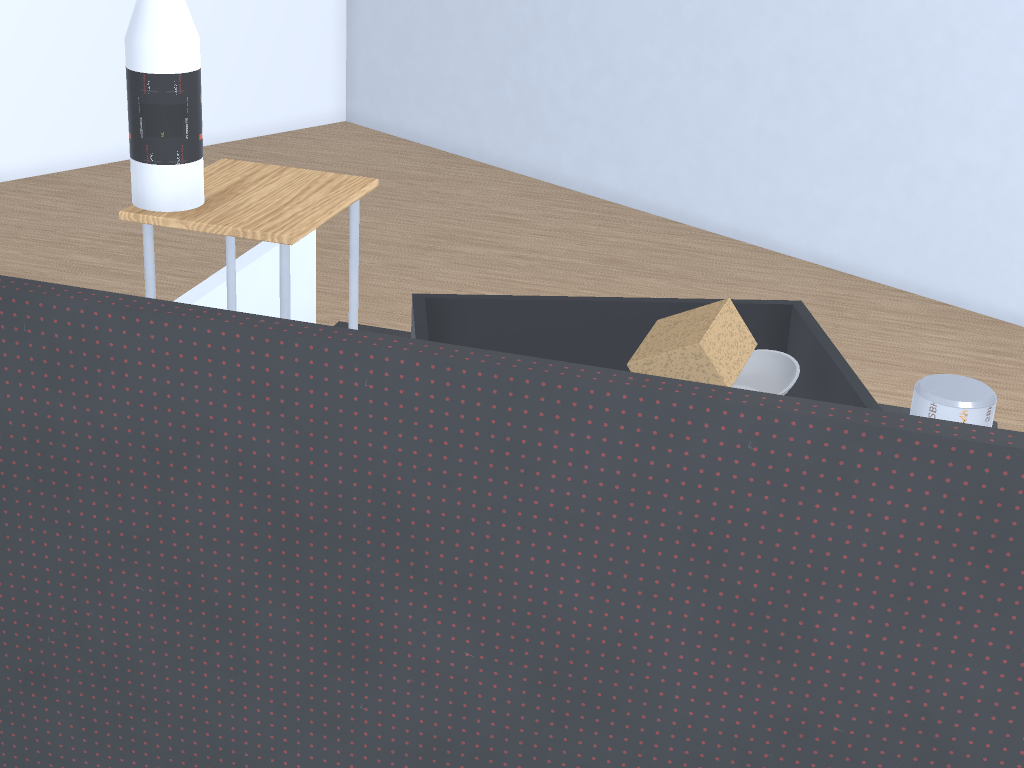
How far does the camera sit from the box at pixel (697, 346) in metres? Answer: Around 1.38 metres.
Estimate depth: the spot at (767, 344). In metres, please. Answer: Around 1.60 metres.
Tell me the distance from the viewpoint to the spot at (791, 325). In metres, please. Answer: Around 1.59 metres.
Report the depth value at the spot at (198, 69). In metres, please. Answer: Around 1.27 metres.
